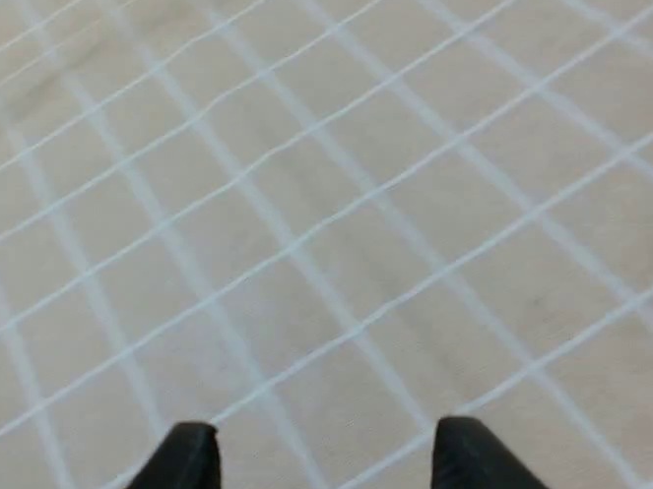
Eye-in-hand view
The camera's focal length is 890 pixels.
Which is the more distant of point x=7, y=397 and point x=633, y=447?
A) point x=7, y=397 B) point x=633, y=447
A) point x=7, y=397
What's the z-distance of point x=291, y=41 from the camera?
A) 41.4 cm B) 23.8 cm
A) 41.4 cm
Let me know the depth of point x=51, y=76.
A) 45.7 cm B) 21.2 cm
A) 45.7 cm
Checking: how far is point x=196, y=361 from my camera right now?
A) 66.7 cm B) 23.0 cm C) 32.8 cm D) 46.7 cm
C) 32.8 cm
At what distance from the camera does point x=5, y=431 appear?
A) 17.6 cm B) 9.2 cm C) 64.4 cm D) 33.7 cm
D) 33.7 cm
